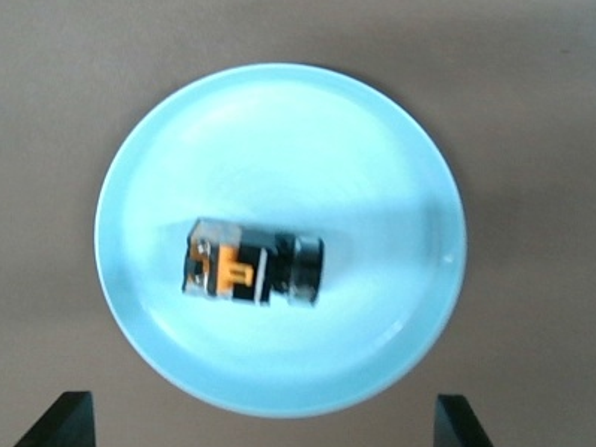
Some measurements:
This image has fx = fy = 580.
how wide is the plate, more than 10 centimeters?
Yes.
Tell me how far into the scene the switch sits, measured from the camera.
27.5 centimeters.
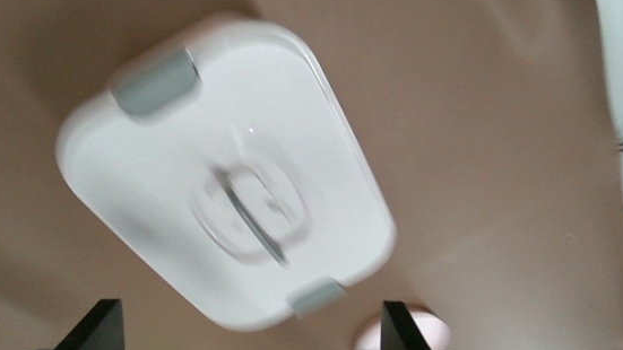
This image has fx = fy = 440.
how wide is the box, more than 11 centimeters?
Yes.
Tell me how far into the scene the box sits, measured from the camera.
38.9 centimeters.
